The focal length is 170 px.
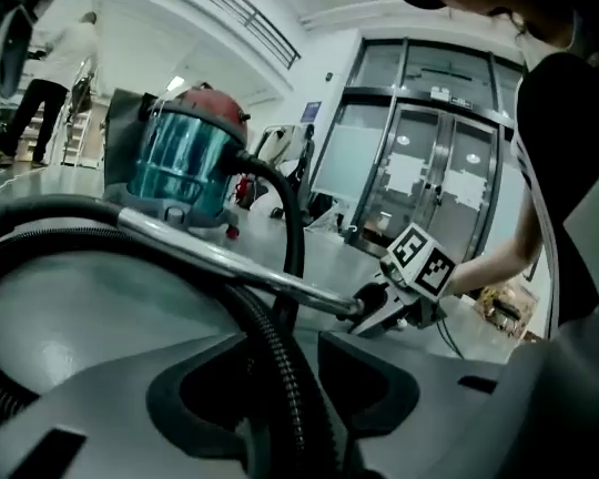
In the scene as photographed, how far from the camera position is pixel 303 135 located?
7.642 ft

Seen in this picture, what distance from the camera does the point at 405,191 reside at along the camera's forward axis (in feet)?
7.017

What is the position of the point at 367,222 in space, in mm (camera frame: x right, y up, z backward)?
(996, 258, -2395)

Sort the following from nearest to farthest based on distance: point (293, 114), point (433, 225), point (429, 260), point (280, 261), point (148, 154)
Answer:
point (429, 260)
point (148, 154)
point (280, 261)
point (433, 225)
point (293, 114)

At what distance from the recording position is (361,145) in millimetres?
2513

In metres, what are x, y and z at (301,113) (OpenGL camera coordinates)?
(0.063, 2.278, -2.691)

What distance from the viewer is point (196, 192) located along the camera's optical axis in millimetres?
376

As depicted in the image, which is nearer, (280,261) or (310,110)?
(280,261)

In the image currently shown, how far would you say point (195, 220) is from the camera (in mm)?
381

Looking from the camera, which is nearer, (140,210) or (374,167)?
(140,210)

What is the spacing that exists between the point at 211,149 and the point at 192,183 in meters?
0.098

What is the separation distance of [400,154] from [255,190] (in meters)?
2.164

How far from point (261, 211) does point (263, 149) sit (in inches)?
42.39

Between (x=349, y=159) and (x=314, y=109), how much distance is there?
1092mm

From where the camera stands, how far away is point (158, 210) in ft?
0.970

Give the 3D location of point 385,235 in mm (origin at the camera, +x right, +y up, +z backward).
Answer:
(1206, 66, -2254)

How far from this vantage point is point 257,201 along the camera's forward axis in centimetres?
227.8

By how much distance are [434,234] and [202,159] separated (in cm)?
252.7

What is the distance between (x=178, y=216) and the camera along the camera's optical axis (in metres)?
0.299

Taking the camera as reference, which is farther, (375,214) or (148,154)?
(375,214)

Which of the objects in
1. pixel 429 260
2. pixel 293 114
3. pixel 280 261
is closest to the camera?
pixel 429 260

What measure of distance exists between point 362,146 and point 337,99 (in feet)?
3.464

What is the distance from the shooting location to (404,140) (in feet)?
7.025
